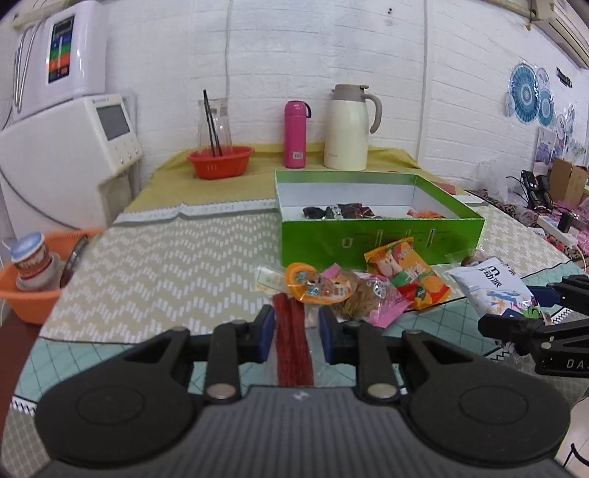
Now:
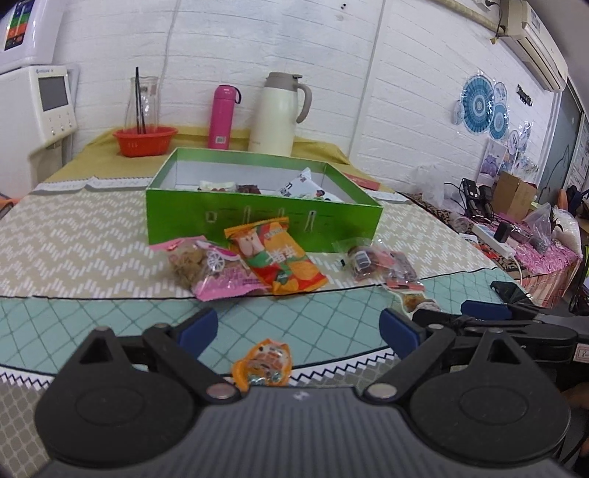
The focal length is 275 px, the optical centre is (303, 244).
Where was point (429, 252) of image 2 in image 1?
[516, 253]
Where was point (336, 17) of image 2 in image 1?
[385, 23]
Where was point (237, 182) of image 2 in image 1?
[339, 201]
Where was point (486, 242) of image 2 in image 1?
[552, 234]
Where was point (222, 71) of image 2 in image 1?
[287, 87]
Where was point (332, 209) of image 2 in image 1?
[448, 225]
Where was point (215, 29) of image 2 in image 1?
[272, 46]
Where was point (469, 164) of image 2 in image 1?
[525, 154]
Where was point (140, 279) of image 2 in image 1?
hidden
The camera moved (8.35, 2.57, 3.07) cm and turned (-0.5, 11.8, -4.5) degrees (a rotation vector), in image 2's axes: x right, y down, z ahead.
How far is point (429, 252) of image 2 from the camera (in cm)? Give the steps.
In image 1: (516, 253)
Lens distortion: too large to triangulate
Depth ~ 41.5 cm
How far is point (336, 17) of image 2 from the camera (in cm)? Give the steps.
In image 1: (385, 23)
Lens distortion: too large to triangulate
Depth ~ 67.5 cm
